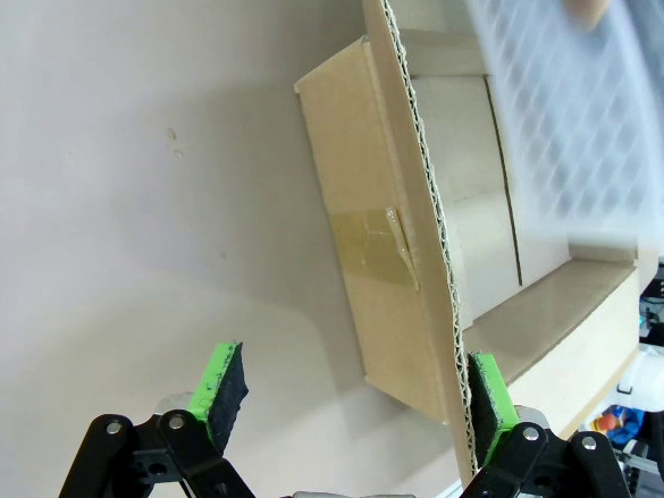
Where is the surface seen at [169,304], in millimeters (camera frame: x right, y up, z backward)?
(-110, -37, -261)

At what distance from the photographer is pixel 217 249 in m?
0.280

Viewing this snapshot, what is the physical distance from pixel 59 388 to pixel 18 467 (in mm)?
73

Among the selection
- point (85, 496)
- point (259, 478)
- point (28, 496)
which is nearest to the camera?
point (85, 496)

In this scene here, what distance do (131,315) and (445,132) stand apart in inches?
12.09

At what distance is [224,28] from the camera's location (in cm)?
28.6

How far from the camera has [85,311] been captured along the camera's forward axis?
0.765ft

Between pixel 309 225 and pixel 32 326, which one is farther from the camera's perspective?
pixel 309 225

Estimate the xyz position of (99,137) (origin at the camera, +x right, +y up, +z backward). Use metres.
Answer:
(-0.158, 0.077, -0.242)

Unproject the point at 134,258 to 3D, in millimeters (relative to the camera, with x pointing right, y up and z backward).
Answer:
(-131, -5, -252)

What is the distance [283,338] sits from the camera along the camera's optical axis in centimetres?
30.0

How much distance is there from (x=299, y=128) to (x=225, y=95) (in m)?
0.063

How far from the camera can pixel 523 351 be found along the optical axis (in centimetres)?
29.1

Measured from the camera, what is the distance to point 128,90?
25.2 cm

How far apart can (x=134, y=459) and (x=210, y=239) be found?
0.667ft

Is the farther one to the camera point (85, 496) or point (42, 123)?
point (42, 123)

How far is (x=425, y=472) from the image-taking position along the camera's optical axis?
36.2cm

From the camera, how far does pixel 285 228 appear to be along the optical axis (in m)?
0.305

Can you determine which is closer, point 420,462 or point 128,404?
point 128,404

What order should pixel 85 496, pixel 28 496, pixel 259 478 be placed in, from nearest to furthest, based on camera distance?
1. pixel 85 496
2. pixel 28 496
3. pixel 259 478

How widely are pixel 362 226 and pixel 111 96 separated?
0.200 meters

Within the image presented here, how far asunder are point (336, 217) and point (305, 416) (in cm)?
15.9

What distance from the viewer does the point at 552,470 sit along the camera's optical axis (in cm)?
8.4
